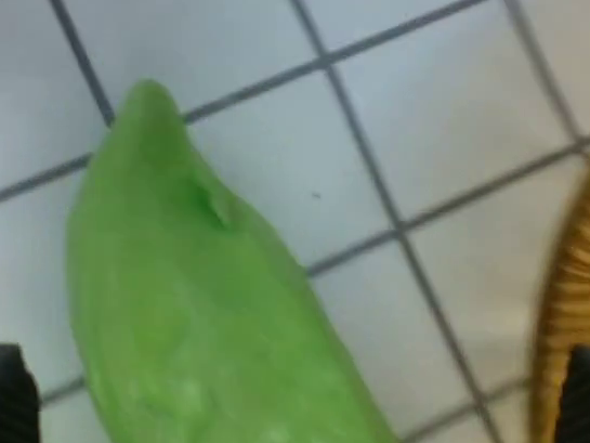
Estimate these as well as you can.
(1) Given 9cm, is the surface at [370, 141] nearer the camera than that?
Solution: no
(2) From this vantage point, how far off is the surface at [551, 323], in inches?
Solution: Close to 8.3in.
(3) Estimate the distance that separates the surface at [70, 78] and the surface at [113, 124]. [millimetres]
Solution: roughly 16mm
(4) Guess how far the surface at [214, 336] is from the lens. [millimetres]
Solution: Maybe 170mm.
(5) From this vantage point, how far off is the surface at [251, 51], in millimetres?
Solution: Roughly 210mm.
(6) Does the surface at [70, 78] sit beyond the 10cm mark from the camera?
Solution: yes
